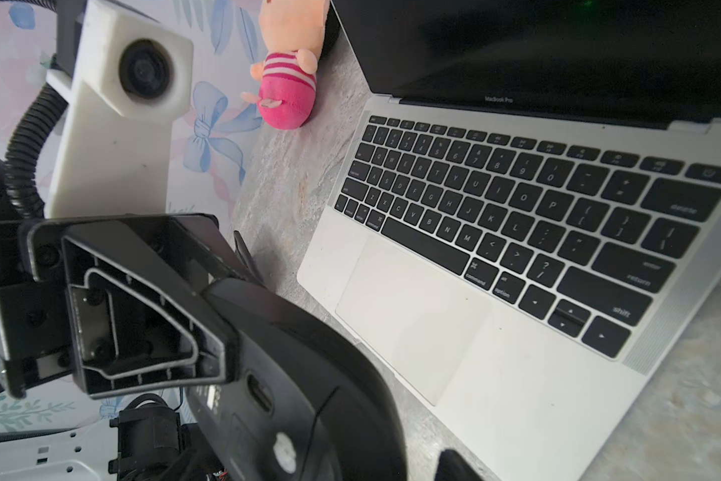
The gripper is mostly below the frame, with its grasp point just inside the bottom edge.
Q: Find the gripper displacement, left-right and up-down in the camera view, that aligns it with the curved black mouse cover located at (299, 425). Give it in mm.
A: Left: 7 mm and up: 18 mm
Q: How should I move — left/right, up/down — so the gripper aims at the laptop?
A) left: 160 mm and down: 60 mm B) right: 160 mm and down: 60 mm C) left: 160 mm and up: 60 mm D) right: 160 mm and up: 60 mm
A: D
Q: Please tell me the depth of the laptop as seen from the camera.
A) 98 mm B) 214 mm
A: B
